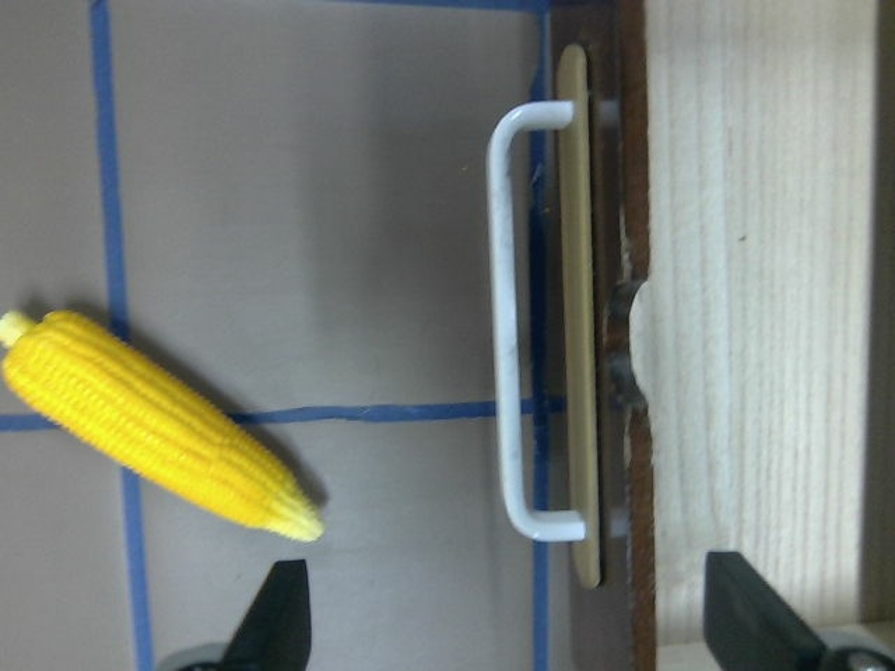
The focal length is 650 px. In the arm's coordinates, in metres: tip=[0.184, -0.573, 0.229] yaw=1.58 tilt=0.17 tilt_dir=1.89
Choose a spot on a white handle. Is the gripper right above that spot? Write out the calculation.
White handle: pixel (557, 524)
Where the gripper would land: (412, 410)
Offset right in the picture ~ 0.042 m
Offset up in the picture ~ -0.021 m
Picture right, in the arm's axes = (cos(yaw), sin(yaw)) = (cos(1.58), sin(1.58)) = (-0.009, 1.000)
Picture up, in the arm's axes = (-sin(yaw), cos(yaw)) = (-1.000, -0.009)
Move = offset right * picture right + offset up * picture up = 0.042 * (-0.009, 1.000) + (-0.021) * (-1.000, -0.009) = (0.021, 0.042) m
New position = tip + move = (0.184, -0.573) + (0.021, 0.042) = (0.205, -0.531) m
Length of the move = sqrt(0.021**2 + 0.042**2) = 0.047 m
Lined up (within 0.02 m)? 0.047 >= 0.02, so no
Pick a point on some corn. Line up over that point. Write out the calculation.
Corn: pixel (70, 369)
Where the gripper would land: (412, 410)
Offset right in the picture ~ -0.174 m
Offset up in the picture ~ 0.036 m
Picture right, in the arm's axes = (cos(yaw), sin(yaw)) = (cos(1.58), sin(1.58)) = (-0.009, 1.000)
Picture up, in the arm's axes = (-sin(yaw), cos(yaw)) = (-1.000, -0.009)
Move = offset right * picture right + offset up * picture up = -0.174 * (-0.009, 1.000) + 0.036 * (-1.000, -0.009) = (-0.034, -0.174) m
New position = tip + move = (0.184, -0.573) + (-0.034, -0.174) = (0.150, -0.747) m
Length of the move = sqrt((-0.034)**2 + (-0.174)**2) = 0.177 m
Lined up already (within 0.02 m)? 0.177 >= 0.02, so no
